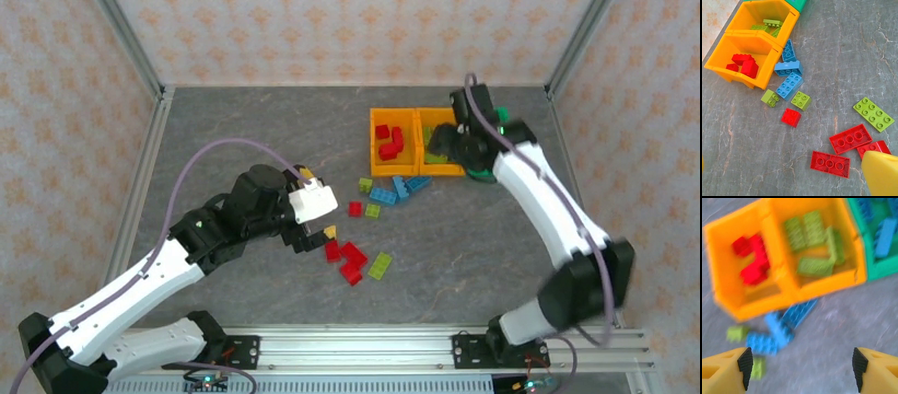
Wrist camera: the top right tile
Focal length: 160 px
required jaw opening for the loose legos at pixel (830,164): 3.1 cm
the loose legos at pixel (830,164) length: 6.3 cm
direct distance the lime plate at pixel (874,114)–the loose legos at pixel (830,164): 12.0 cm
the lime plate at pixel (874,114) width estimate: 3.3 cm
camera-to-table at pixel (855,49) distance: 36.4 cm
